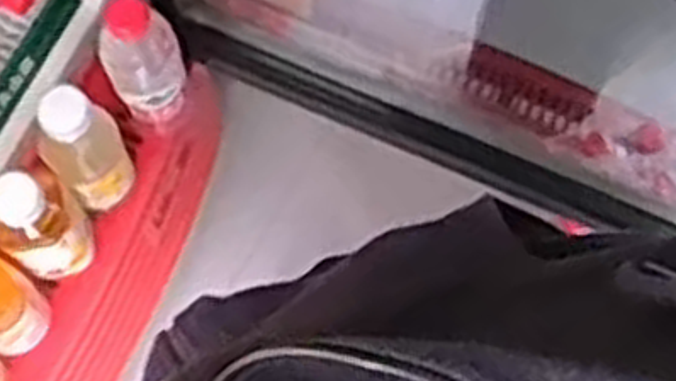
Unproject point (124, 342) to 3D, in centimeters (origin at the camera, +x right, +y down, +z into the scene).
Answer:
(-21.7, 15.5, 130.0)

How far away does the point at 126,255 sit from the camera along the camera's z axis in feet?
4.120

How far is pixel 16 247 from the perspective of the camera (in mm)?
1036

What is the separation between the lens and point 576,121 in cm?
116.5

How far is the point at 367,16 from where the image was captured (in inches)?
44.51

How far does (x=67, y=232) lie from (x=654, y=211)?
51.1 cm

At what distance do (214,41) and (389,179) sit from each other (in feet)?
1.116

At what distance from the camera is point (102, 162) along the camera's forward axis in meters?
1.085

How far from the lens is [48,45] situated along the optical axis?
112.9 centimetres

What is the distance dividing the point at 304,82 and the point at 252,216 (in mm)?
328

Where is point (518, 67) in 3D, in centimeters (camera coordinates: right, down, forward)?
(16.4, -11.2, 116.2)

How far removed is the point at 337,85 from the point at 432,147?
105mm

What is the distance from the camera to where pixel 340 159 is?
1.422m

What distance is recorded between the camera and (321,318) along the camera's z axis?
399 millimetres

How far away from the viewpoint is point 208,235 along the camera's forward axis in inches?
57.54

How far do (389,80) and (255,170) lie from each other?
322 mm

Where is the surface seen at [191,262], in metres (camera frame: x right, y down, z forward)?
(-0.169, 0.083, 1.468)
